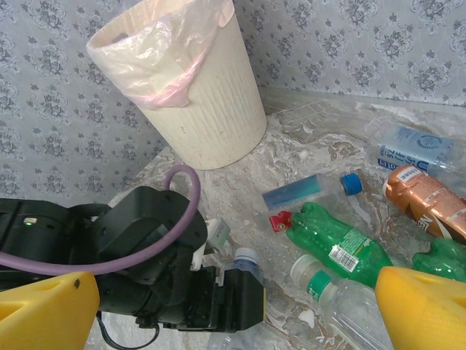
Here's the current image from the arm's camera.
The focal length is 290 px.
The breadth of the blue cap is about 1.0 inches.
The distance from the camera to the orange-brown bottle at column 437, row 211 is 12.8 inches.
